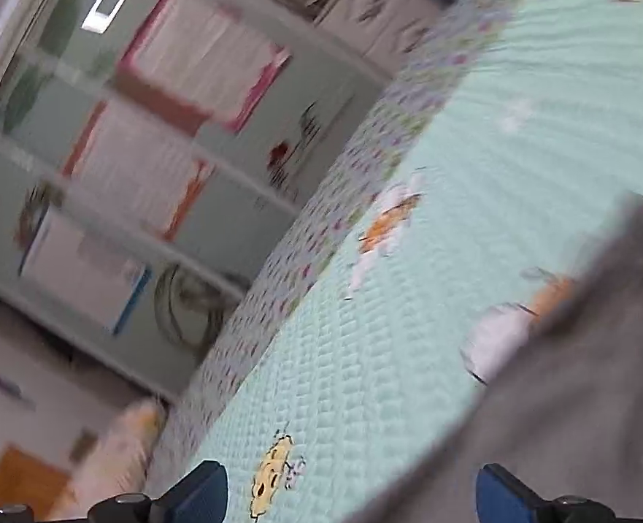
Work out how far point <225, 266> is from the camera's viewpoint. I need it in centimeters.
Its depth is about 251.8cm.

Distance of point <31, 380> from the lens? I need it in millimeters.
Its depth is about 2468mm.

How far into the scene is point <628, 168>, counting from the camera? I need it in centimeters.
It's about 26.4cm away.

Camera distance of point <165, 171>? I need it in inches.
I'd say 93.6in.

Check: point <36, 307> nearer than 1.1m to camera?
No.

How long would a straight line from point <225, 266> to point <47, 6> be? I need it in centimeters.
My estimate is 154.4cm.

